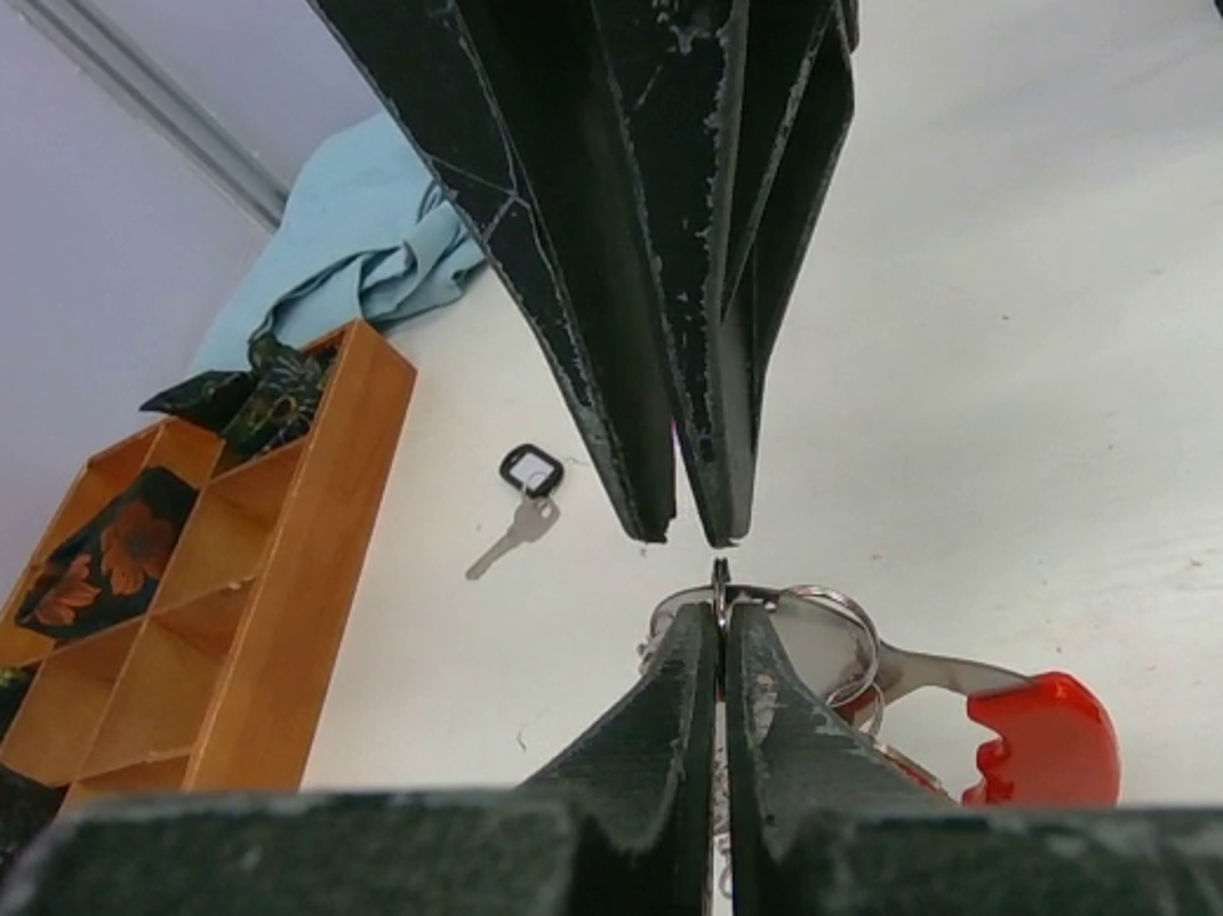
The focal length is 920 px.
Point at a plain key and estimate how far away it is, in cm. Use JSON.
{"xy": [538, 515], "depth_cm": 41.7}
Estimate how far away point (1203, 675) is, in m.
0.242
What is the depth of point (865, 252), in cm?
40.8
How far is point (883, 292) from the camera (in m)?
0.387
